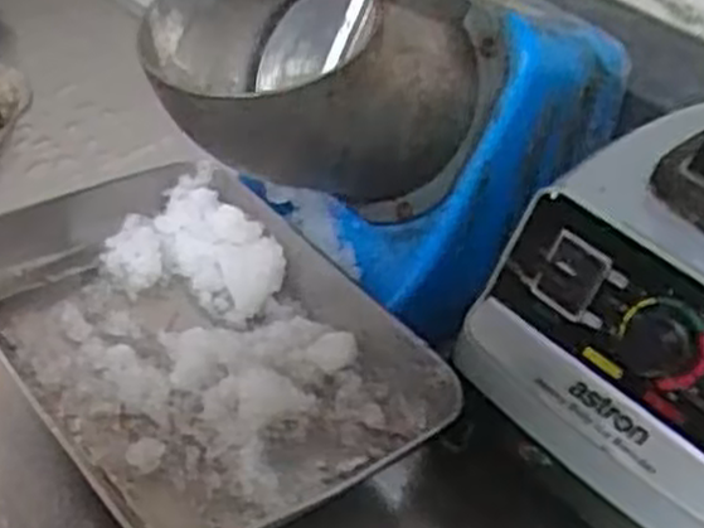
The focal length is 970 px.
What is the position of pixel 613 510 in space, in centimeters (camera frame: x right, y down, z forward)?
(12.2, 11.8, 47.5)

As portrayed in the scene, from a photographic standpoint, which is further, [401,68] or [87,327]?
[87,327]

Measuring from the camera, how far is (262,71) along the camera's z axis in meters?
0.579

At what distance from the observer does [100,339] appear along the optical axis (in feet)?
1.780

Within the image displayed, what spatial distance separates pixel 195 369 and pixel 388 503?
0.131 meters

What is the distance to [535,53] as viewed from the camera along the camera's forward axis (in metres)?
0.573

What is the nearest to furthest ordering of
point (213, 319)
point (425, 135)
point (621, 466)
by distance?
point (621, 466) < point (425, 135) < point (213, 319)

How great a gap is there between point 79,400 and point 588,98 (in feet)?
1.149

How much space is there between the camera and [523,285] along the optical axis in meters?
0.513

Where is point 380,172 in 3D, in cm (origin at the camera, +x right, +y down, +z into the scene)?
(1.4, -4.9, 54.1)

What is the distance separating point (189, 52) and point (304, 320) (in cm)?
16.6

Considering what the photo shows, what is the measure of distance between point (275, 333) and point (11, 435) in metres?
0.164

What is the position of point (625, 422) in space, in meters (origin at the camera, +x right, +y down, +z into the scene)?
(0.128, 0.077, 0.482)

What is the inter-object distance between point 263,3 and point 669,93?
266 mm

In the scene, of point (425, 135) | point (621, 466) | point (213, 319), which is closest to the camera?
point (621, 466)

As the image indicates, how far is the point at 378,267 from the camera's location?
58.6 centimetres

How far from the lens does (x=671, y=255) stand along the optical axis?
46.9cm

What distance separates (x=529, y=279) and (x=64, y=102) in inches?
23.99

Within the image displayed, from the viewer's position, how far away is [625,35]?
648 millimetres

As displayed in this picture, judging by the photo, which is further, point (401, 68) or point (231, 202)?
point (231, 202)

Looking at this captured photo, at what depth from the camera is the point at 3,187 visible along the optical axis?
2.753 ft

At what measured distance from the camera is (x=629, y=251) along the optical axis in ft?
1.562
